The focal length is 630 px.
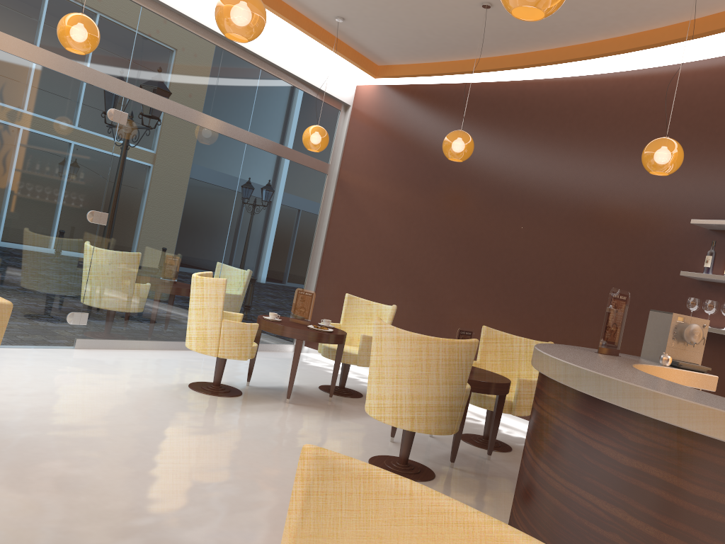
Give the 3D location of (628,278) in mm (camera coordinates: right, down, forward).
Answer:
(2531, 64, 5978)

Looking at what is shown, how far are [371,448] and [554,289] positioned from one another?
2893 mm

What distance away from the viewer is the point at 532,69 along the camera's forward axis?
703cm

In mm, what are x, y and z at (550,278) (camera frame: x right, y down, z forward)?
(1984, 71, 6627)

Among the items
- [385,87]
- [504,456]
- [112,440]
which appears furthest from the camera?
[385,87]

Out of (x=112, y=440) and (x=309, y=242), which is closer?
(x=112, y=440)

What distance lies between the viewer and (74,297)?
6039 millimetres

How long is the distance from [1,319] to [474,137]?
20.8ft

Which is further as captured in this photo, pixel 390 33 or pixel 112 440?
pixel 390 33

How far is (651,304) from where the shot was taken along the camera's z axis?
18.8ft

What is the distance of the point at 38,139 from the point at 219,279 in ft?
6.87

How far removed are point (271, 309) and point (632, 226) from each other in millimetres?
4480

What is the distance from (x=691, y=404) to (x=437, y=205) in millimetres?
5699

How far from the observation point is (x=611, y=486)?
8.03ft

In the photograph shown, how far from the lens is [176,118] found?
6616mm

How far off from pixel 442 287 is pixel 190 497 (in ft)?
15.8

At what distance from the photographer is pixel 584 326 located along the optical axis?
6.26m

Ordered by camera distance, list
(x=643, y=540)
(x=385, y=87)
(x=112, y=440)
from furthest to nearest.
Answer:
(x=385, y=87), (x=112, y=440), (x=643, y=540)

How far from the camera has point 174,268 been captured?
691cm

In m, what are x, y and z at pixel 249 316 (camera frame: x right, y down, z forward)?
(-1.43, 0.57, 7.94)

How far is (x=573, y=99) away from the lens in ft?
22.1

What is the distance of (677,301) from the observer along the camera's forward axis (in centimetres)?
554

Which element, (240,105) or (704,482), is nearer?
(704,482)
